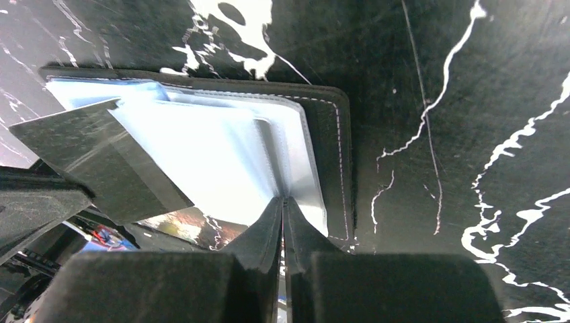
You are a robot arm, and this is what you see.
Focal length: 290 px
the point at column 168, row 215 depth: 26.2 centimeters
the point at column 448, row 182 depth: 11.0 centimeters
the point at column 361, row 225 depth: 15.5 centimeters
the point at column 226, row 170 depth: 13.8 centimeters
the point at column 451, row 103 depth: 8.5 centimeters
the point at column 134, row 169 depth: 15.5 centimeters
